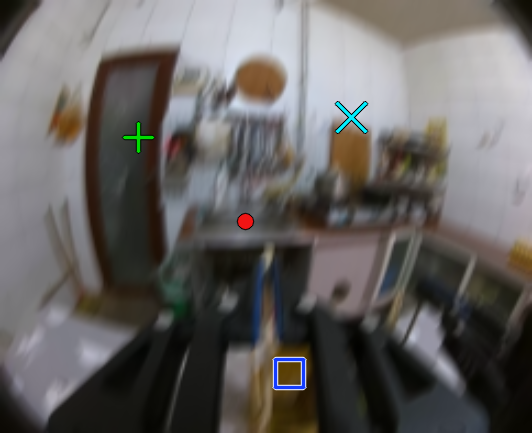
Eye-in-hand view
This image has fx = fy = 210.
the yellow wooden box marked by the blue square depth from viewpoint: 0.164 m
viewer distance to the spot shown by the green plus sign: 1.104 m
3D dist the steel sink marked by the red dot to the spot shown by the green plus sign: 0.907 m
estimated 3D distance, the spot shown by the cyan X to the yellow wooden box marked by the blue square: 1.781 m
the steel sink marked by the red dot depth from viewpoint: 1.069 m
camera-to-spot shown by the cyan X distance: 1.492 m
